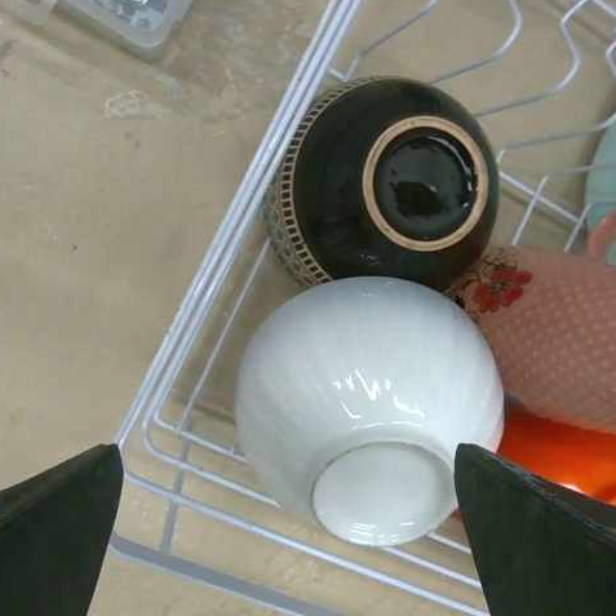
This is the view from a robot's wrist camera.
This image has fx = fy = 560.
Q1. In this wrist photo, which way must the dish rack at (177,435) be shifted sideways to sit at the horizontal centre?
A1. Right.

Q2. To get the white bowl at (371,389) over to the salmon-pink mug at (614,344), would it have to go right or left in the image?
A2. Right.

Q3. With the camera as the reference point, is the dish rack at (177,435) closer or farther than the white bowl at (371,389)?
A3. Farther.

